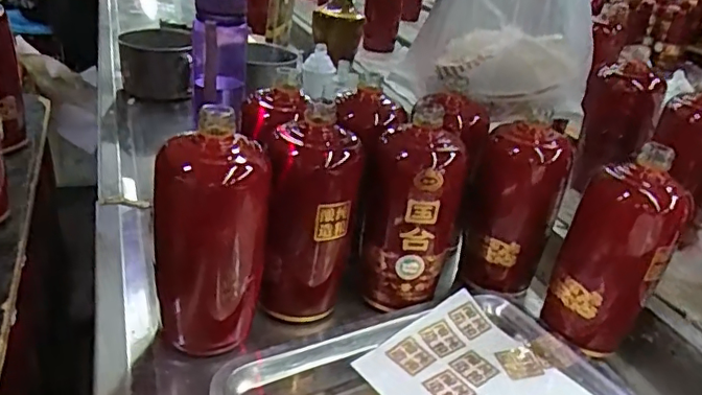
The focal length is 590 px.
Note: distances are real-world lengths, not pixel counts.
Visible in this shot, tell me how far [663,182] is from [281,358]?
34.1cm

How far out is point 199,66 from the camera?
2.839 feet

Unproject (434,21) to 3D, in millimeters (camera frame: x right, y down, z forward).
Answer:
(86, -182, 607)

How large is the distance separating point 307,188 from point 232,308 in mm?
114

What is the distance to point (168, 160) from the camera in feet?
1.37

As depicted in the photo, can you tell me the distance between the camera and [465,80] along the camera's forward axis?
598 mm

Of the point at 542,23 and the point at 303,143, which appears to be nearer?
the point at 303,143

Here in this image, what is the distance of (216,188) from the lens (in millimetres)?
405

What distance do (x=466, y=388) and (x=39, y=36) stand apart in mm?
2138

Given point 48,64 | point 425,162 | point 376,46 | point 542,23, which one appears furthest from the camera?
point 48,64

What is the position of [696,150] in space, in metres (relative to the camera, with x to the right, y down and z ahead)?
(0.369, -0.050, 0.628)

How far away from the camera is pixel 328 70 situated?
952 mm

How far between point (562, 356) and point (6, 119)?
629 mm

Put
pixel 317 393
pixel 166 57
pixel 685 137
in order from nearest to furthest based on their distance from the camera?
pixel 317 393
pixel 685 137
pixel 166 57

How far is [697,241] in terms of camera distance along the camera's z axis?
0.68 m

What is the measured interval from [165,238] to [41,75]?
4.888 ft

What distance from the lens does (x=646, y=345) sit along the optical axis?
54.4 centimetres

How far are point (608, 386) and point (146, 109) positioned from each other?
2.443ft

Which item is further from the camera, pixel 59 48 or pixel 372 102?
pixel 59 48

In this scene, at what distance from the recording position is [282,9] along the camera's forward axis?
117.6 centimetres

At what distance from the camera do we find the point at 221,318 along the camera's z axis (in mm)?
476

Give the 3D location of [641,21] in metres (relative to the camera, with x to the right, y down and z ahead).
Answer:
(0.729, -0.441, 1.473)

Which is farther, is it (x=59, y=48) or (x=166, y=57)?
(x=59, y=48)
